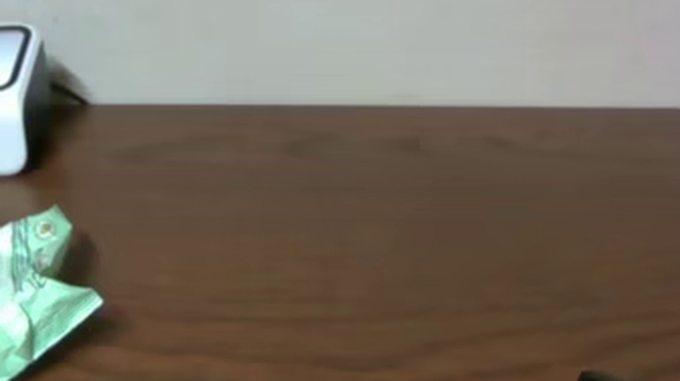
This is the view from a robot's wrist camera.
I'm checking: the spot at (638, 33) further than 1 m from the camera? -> No.
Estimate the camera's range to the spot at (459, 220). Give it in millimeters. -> 455
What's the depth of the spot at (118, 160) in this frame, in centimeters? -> 50.0
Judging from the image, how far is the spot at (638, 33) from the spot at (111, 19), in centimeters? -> 45.0
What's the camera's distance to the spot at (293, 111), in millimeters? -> 596
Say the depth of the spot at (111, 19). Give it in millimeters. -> 557
